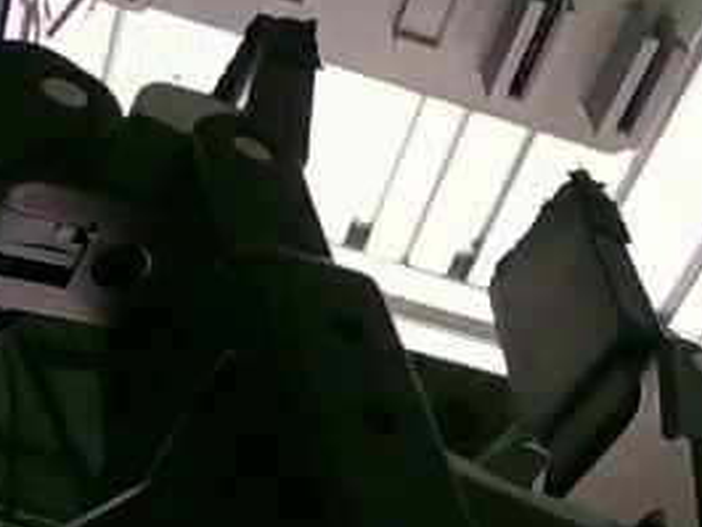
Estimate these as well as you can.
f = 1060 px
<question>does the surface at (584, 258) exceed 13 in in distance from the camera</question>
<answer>nope</answer>
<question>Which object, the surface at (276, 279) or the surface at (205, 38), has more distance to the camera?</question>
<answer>the surface at (205, 38)</answer>
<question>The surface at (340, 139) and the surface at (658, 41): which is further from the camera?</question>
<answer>the surface at (340, 139)</answer>
